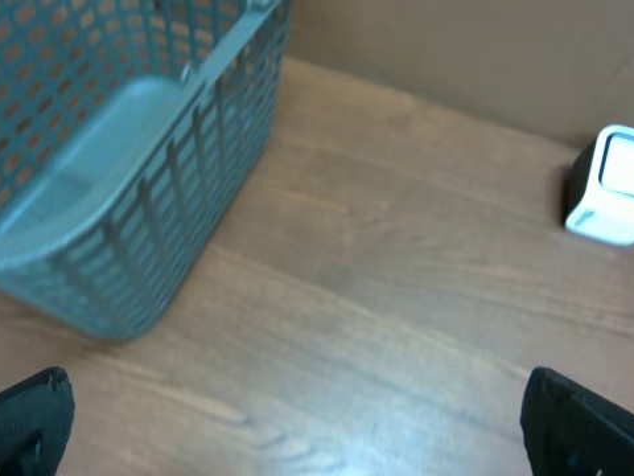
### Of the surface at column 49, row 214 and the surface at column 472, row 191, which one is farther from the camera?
surface at column 472, row 191

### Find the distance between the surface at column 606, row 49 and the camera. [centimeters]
55.6

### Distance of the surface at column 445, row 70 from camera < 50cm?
no

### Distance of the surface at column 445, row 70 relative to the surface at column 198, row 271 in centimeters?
47.3

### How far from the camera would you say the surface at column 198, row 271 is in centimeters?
49.5

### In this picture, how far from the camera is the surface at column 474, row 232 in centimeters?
56.6

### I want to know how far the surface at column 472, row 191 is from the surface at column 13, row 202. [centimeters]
58.5

